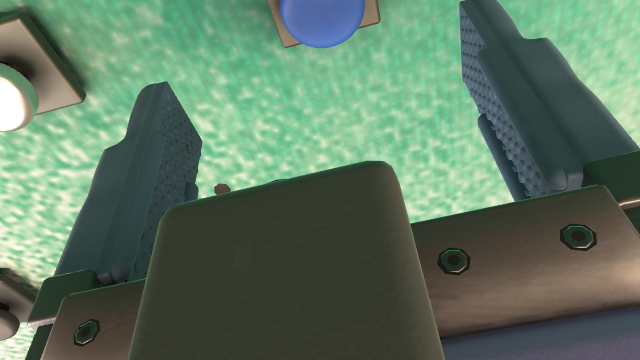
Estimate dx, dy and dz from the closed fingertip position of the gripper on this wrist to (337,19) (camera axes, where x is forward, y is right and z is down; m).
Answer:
(0.040, 0.008, -0.034)

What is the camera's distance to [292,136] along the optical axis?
11.30 inches

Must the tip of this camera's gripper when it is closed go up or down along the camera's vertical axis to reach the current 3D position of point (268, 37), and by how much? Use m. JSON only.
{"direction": "up", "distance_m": 0.040}

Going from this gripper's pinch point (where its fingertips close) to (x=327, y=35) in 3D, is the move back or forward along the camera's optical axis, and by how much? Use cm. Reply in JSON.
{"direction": "forward", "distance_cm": 4.5}

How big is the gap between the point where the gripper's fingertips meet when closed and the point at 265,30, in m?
0.10

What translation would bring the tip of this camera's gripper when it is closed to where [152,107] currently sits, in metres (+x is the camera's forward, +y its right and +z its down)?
(-0.013, -0.051, 0.012)

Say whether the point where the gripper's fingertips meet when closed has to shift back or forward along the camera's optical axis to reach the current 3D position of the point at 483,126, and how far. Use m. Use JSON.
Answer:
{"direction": "back", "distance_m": 0.022}

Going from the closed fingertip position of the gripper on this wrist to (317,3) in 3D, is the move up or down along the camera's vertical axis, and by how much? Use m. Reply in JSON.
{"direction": "up", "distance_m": 0.038}

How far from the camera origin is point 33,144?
10.94 inches

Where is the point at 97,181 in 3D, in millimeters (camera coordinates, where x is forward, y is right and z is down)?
(122, -59, 0)

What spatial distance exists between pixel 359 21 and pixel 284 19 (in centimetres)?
3.2

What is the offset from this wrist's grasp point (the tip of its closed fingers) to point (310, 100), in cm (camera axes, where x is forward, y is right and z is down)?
(11.4, -0.5, -1.2)

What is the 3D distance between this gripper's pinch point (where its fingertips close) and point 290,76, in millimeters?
106

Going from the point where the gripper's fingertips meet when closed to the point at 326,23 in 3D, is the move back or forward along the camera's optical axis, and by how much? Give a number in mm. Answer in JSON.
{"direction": "forward", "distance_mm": 41}

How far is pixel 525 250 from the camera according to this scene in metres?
0.07

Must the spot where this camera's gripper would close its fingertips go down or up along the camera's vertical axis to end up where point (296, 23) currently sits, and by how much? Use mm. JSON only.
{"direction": "up", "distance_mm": 32}

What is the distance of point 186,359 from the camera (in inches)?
1.74

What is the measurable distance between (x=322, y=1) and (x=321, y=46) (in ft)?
0.07

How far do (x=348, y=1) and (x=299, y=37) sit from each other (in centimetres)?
2.6

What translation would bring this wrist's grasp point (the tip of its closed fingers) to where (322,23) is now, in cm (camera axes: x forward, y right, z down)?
(4.0, 0.2, -3.2)
